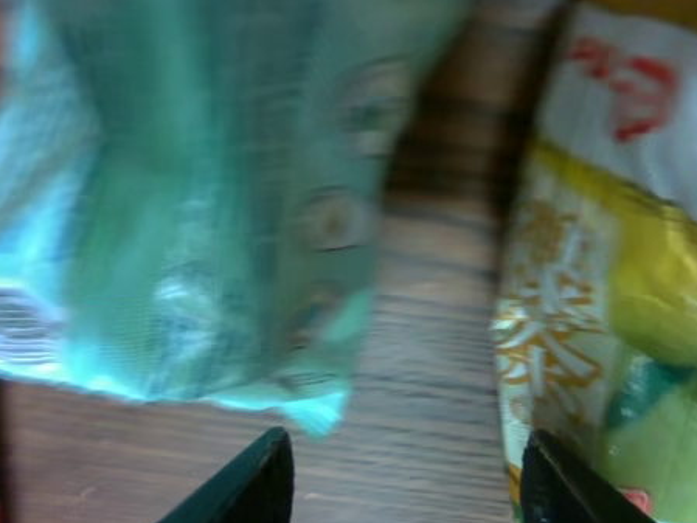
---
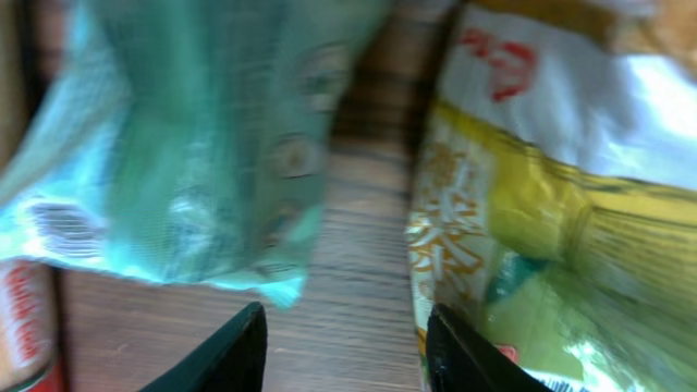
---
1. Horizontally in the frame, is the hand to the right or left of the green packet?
Right
